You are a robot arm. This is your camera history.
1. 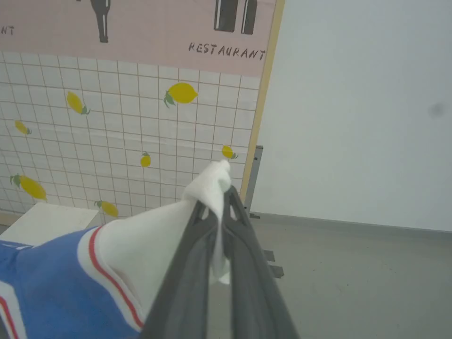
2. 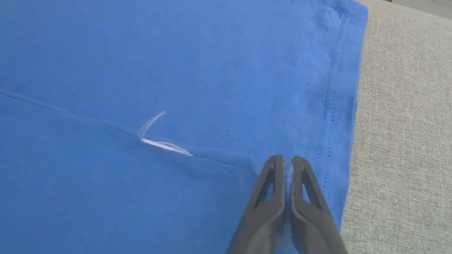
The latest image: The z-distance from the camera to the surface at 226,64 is 16.6 cm.
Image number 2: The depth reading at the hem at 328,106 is 15.4 cm.
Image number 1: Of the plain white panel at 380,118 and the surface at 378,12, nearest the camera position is the surface at 378,12.
